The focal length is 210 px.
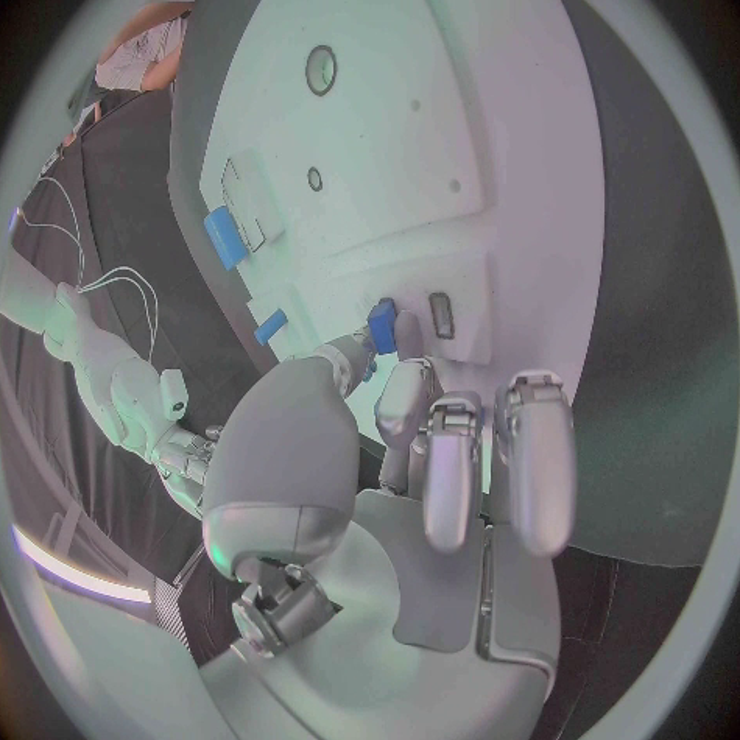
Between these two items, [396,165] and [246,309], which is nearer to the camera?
[396,165]

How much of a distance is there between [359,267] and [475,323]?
3.17 inches

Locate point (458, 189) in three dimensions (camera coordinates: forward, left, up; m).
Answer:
(0.069, -0.036, 0.058)

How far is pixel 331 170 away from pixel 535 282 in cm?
11.4

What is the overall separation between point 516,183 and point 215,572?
1412mm

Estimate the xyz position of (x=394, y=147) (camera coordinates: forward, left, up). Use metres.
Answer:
(0.073, -0.011, 0.078)

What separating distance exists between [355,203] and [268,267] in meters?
0.16

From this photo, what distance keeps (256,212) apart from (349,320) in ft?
0.35

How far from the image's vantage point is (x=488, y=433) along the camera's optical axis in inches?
5.90

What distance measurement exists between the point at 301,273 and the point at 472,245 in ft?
0.49

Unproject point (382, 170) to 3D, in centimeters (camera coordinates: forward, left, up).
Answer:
(8.3, -0.6, 7.5)

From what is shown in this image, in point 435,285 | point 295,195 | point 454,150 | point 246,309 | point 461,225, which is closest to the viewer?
point 454,150

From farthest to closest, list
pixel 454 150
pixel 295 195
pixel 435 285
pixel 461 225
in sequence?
pixel 295 195
pixel 435 285
pixel 461 225
pixel 454 150

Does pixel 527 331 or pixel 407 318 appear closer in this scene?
pixel 527 331

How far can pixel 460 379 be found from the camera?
13.9 centimetres

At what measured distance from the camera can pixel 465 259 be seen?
8.6cm

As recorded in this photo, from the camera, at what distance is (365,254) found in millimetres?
128

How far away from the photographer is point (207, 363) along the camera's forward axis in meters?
0.88

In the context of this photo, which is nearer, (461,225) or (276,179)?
(461,225)

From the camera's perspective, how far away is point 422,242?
0.10 m

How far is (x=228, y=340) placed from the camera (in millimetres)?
956

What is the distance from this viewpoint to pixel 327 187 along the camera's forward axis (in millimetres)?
106

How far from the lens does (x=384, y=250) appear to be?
118 millimetres
